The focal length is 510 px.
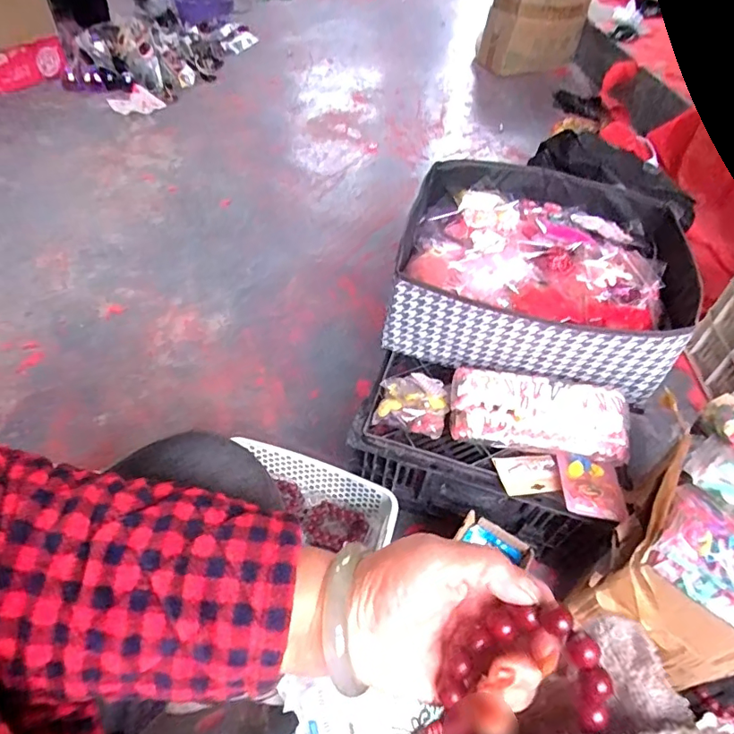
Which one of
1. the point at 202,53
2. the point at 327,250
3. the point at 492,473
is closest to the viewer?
the point at 492,473

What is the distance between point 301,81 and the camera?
1.917 metres

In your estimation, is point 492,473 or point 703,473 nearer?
point 703,473

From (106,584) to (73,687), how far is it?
5.6 cm

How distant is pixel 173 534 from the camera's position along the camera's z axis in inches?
10.64

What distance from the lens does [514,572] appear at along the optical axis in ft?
0.819

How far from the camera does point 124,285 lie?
116.1 centimetres

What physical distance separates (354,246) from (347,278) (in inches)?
4.57

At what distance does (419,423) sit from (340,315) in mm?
534

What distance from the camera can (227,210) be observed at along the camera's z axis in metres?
1.316

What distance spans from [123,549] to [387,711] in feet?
1.548

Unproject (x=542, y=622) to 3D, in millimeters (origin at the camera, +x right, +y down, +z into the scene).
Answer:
(85, 123, 245)

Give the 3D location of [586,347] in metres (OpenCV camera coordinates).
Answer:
(0.286, -0.025, 0.661)

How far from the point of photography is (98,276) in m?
1.191

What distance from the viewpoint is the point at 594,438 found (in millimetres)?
660

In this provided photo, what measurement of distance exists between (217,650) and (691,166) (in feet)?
6.014

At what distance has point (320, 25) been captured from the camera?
2.141m

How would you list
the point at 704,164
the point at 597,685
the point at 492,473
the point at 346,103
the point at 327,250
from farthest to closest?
1. the point at 346,103
2. the point at 704,164
3. the point at 327,250
4. the point at 492,473
5. the point at 597,685

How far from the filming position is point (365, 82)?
1.942 metres

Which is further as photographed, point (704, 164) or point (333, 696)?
point (704, 164)

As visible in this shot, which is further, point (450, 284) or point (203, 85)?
point (203, 85)

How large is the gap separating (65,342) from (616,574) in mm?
1060

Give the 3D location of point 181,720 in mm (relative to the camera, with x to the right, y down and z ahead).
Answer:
(-236, 448, 645)
